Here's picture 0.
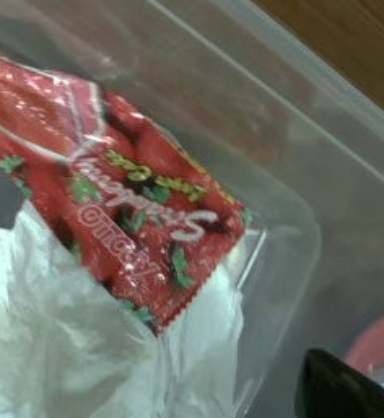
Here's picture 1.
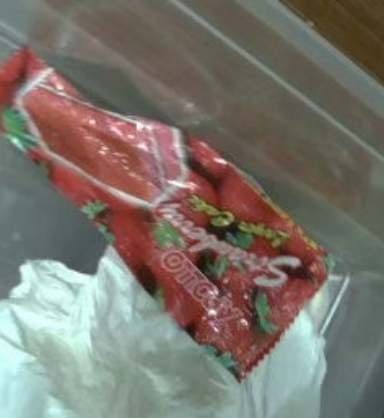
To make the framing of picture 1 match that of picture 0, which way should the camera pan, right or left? right
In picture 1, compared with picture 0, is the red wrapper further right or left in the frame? right
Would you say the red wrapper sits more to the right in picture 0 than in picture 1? no
